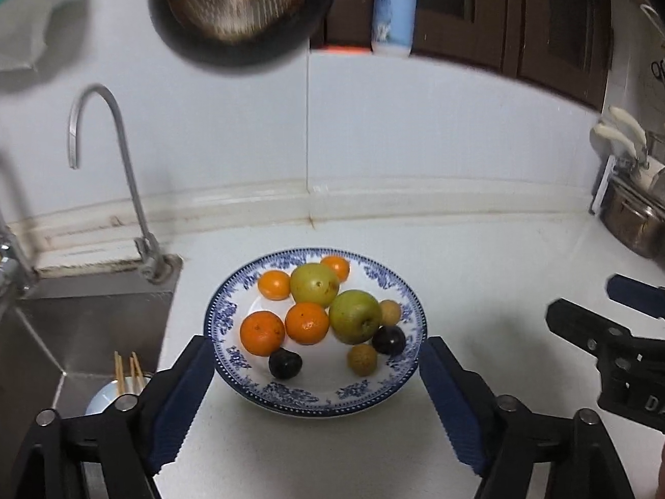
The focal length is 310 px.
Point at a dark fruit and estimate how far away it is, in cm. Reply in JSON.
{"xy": [284, 362], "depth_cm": 24.7}
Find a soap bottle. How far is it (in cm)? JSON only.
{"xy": [389, 25], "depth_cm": 33.3}
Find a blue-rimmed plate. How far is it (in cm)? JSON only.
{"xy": [327, 388], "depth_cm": 24.5}
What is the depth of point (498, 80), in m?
0.383
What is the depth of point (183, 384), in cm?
8.6
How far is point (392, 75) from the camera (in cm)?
37.0
